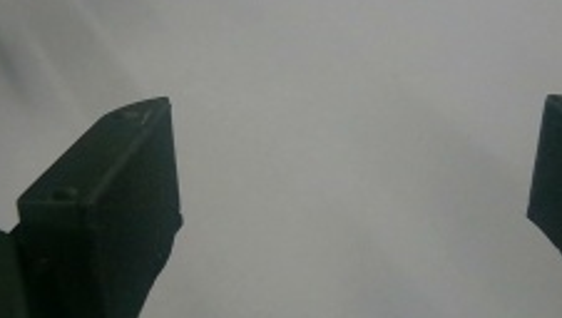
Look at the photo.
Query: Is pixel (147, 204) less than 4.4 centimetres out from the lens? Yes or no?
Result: no
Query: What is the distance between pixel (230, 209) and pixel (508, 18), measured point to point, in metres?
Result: 0.149
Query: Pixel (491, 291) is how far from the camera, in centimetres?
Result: 18.2
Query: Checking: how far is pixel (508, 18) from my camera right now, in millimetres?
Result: 234
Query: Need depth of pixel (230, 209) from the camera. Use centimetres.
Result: 23.1
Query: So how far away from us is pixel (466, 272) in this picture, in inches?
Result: 7.4
